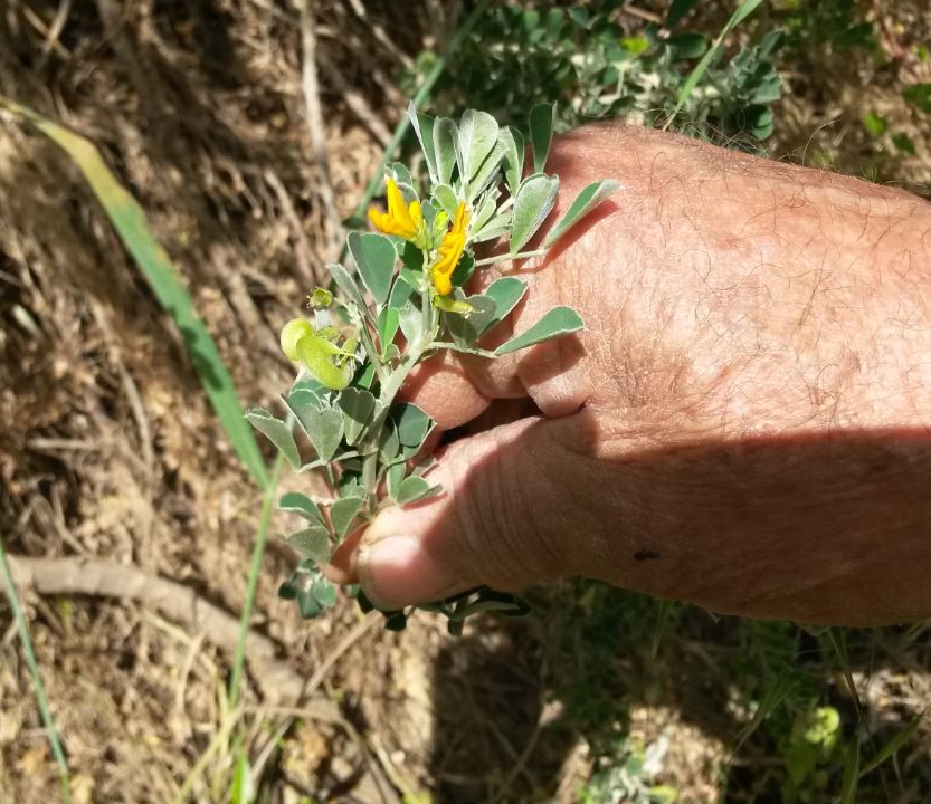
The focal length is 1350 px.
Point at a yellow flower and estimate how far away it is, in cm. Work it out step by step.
Location: (449, 252)
Endpoints: (438, 293), (464, 203)
Span in pixels = √((464 − 438)² + (293 − 203)²) = 94 px
Real span ≈ 2.1 cm
Depth = focal length × real span / span in pixels = 1350 × 2.1 / 94 = 30.2 cm
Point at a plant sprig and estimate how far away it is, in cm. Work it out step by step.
Location: (411, 332)
Endpoints: (300, 609), (545, 104)
Span in pixels = √((545 − 300)² + (609 − 104)²) = 561 px
Real span ≈ 13.9 cm
Depth = focal length × real span / span in pixels = 1350 × 13.9 / 561 = 33.4 cm
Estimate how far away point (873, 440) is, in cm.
30.2
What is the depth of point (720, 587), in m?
0.326
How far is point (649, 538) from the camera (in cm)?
32.7
